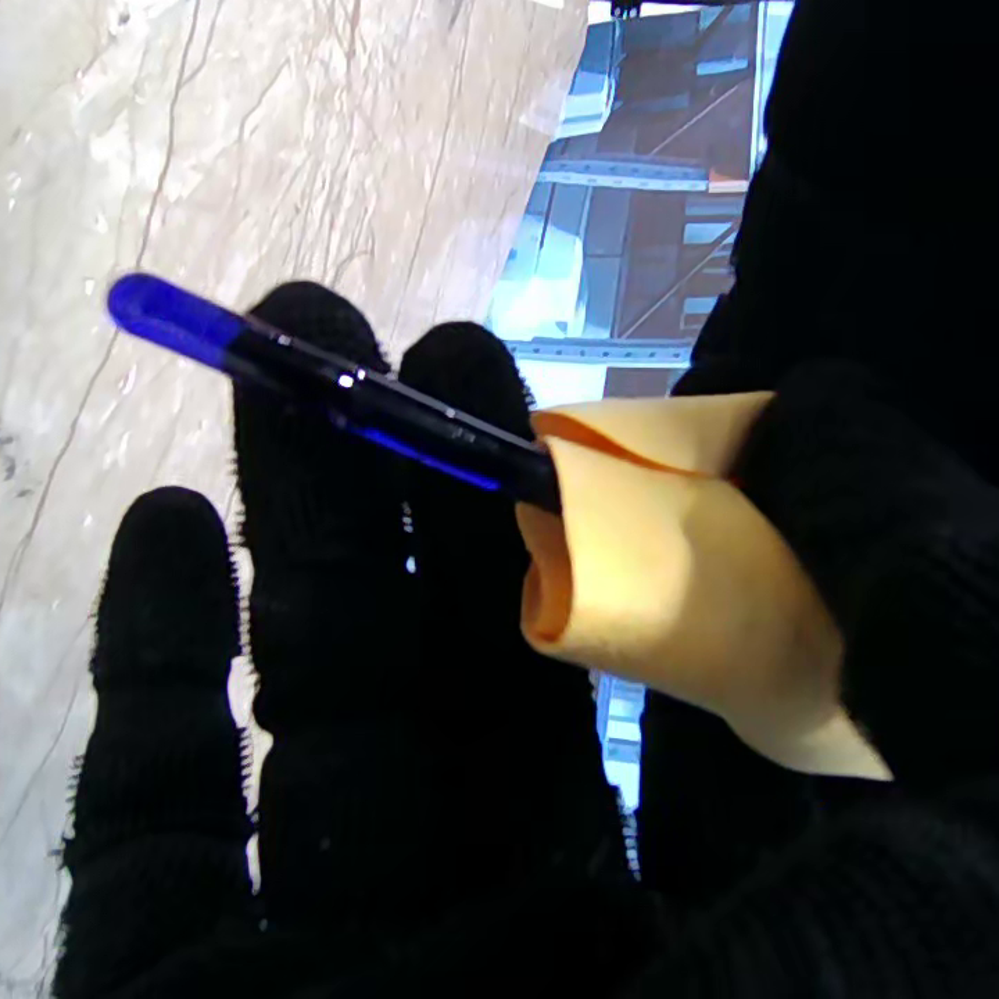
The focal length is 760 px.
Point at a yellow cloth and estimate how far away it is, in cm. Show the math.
Position in the image: (672, 601)
Endpoints: (539, 649), (800, 567)
Span in pixels = sqrt((800 - 539)^2 + (649 - 567)^2) = 274 px
Physical span: about 2.9 cm
Distance = focal length * physical span / span in pixels = 760 * 2.9 / 274 = 8.0 cm
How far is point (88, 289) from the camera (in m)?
0.211
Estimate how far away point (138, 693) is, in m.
0.104
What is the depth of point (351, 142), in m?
0.350
